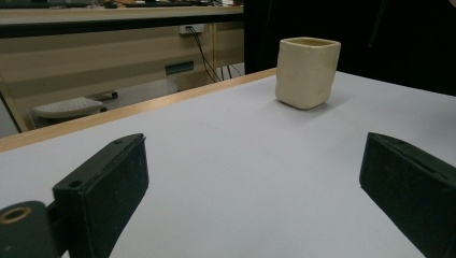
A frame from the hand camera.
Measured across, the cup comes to 98mm.
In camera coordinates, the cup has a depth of 366mm.
